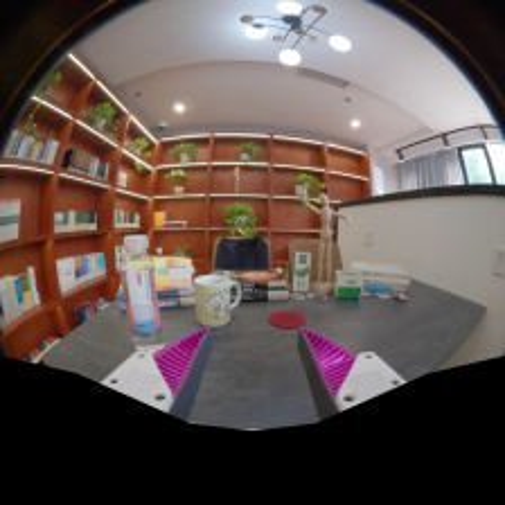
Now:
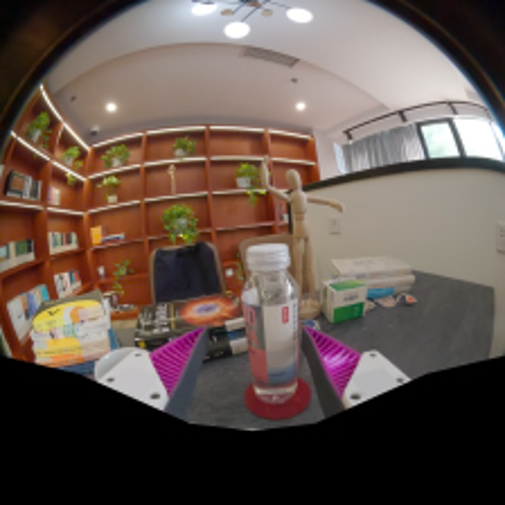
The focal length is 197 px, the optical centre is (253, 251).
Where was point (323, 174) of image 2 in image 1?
[375, 190]
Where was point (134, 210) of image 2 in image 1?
[198, 202]
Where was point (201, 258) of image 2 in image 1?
[257, 249]
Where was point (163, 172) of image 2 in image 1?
[228, 172]
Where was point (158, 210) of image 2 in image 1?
[222, 205]
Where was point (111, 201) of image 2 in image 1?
[177, 192]
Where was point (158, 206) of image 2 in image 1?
[222, 201]
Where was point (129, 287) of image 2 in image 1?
hidden
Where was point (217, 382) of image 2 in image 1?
[255, 309]
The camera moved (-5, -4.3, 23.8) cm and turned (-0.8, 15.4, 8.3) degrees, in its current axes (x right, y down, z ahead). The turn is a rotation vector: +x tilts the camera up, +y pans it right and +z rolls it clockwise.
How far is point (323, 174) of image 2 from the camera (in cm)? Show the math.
Same point in image 1: (375, 190)
Lens distortion: too large to triangulate
Depth: about 265.5 cm
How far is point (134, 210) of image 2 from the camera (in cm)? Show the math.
Same point in image 1: (198, 202)
Lens distortion: too large to triangulate
Depth: about 207.7 cm
